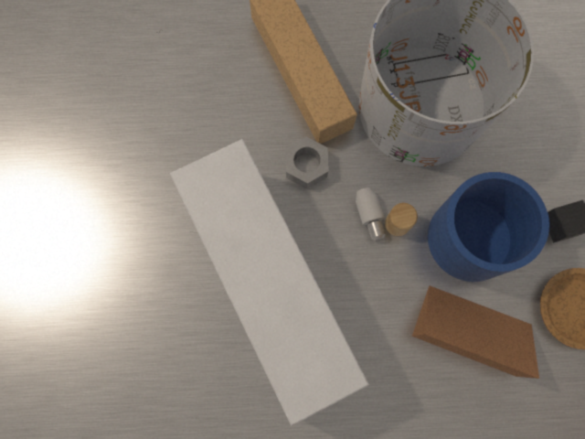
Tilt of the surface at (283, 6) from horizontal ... 0°
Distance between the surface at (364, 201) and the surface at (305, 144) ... 6.3 cm
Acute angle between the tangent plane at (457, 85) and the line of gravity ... 90°
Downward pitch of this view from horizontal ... 78°
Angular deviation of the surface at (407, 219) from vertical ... 90°
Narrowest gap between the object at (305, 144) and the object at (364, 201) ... 2.6 cm
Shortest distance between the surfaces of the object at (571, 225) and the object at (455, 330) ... 6.5 cm
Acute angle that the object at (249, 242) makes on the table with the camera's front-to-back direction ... 27°
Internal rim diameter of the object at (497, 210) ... 5.9 cm
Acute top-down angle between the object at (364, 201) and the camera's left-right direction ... 74°
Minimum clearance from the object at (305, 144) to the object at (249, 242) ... 2.3 cm
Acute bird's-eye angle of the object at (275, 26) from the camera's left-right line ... 64°
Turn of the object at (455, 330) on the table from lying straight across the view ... 21°
